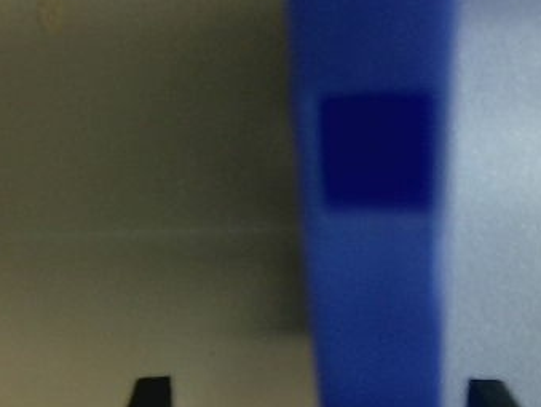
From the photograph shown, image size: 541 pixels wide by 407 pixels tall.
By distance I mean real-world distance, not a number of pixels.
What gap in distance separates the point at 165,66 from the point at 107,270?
2.88 inches

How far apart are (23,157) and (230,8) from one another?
78 mm

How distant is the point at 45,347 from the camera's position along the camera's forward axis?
0.835 feet

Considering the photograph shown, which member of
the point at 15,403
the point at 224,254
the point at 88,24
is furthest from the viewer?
the point at 15,403

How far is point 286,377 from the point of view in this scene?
0.822 feet

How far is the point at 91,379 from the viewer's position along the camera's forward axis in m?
0.260

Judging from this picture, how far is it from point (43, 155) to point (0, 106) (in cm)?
1.9

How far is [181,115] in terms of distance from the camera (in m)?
0.205

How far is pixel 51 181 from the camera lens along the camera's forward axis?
0.220 meters

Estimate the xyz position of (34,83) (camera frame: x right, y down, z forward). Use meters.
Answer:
(-0.066, -0.034, 0.204)

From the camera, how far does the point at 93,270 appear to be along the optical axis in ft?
0.773

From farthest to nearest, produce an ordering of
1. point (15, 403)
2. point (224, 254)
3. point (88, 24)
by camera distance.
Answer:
point (15, 403)
point (224, 254)
point (88, 24)

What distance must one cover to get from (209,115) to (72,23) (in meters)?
0.044

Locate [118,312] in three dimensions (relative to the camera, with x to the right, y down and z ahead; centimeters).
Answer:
(-5.0, 3.6, 24.3)

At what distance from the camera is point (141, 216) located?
8.77 inches

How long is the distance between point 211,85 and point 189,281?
6.7 cm

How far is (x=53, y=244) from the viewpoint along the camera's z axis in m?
0.232

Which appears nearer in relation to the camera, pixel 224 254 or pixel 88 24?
pixel 88 24

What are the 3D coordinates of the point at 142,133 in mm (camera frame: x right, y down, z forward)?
(-36, -20, 208)

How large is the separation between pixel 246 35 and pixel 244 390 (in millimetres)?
125

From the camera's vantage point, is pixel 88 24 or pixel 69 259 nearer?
pixel 88 24

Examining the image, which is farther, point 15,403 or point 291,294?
point 15,403

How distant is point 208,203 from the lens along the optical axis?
218mm
